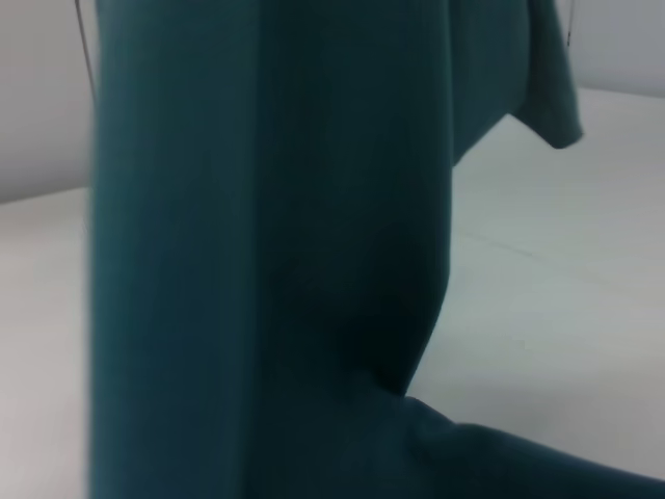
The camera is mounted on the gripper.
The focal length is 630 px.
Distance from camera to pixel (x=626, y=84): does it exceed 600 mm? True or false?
true
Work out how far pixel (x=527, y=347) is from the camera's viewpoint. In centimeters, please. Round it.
about 37 cm
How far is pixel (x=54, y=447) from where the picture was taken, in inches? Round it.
about 12 in
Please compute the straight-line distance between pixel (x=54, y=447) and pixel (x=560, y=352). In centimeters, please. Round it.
about 27 cm
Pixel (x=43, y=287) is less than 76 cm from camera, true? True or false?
true
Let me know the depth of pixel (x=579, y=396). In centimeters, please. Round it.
about 32 cm
